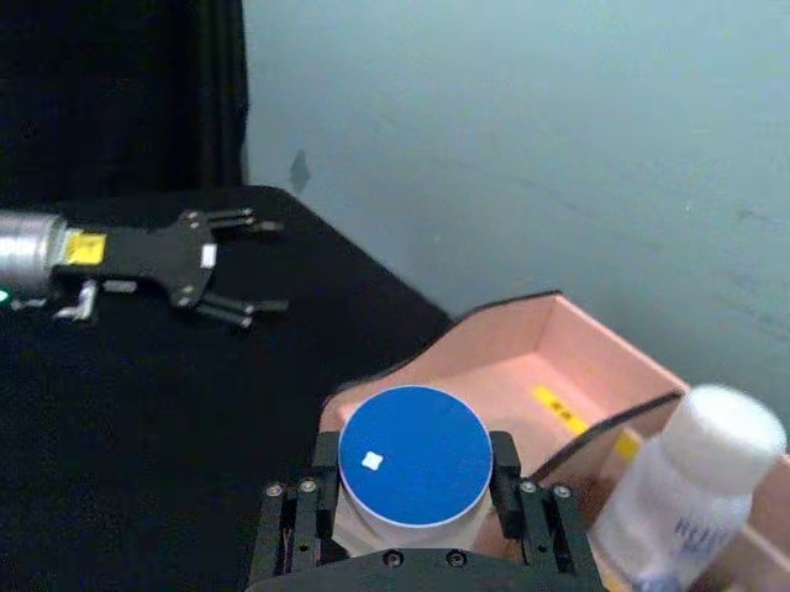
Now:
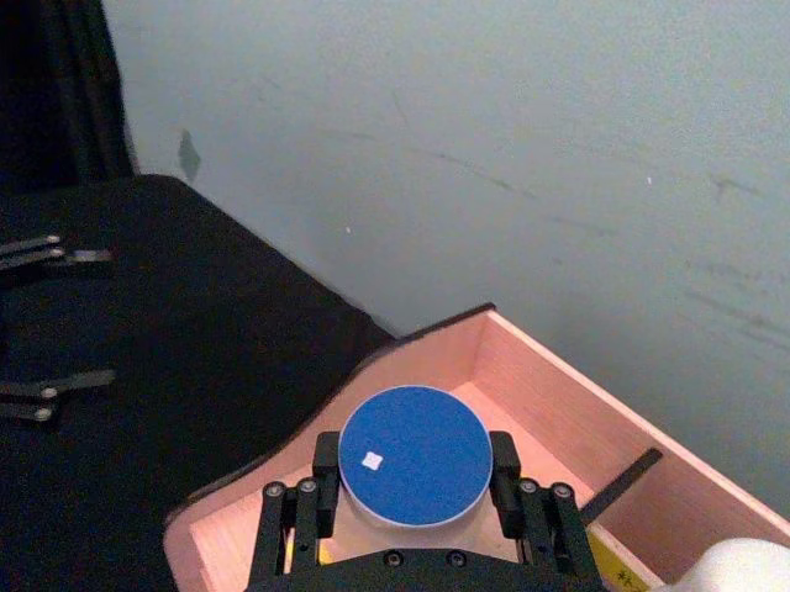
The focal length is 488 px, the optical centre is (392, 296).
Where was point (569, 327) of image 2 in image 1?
[618, 322]
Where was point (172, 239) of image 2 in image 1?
[284, 238]
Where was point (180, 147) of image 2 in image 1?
[294, 164]
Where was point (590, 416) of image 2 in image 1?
[628, 373]
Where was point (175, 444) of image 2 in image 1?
[298, 385]
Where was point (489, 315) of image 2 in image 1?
[556, 298]
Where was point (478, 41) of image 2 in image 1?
[562, 97]
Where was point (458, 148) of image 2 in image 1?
[538, 177]
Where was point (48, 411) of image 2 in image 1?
[248, 321]
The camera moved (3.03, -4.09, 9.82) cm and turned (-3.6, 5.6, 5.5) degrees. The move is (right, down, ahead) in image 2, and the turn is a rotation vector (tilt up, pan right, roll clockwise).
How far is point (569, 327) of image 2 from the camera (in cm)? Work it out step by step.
Same point in image 1: (618, 322)
Lens distortion: small
Corrected for the turn = (618, 322) rotated by (3.6, -5.6, -5.5) degrees = (562, 272)
Shift in y = 272 - 327 = -55 px
Pixels from centre = 272 - 296 = -24 px
Depth = (focal length × move down - pixels from centre × move ahead) / shift = (488 × (-4.09) - (-24) × 9.82) / (-55) = (-1995.92 - (-235.68)) / (-55) = -1760.24 / (-55) = 32.0 cm
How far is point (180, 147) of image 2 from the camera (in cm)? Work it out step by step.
Same point in image 1: (294, 164)
Lens distortion: small
Corrected for the turn = (294, 164) rotated by (3.6, -5.6, -5.5) degrees = (226, 139)
Shift in x = 226 - 180 = 46 px
Pixels from centre = 226 - 392 = -166 px
Depth = (focal length × move right - pixels from centre × move ahead) / shift = (488 × 3.03 - (-166) × 9.82) / 46 = (1478.64 - (-1630.12)) / 46 = 3108.76 / 46 = 67.6 cm
